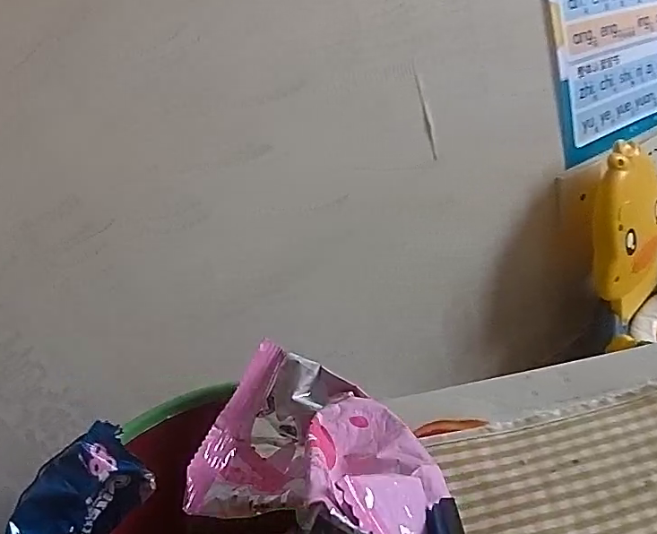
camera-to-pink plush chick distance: No pink plush chick in view
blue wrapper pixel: (x=80, y=495)
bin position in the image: (x=160, y=415)
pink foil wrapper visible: True
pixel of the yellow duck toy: (x=631, y=236)
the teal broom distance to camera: No teal broom in view
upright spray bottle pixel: No upright spray bottle in view
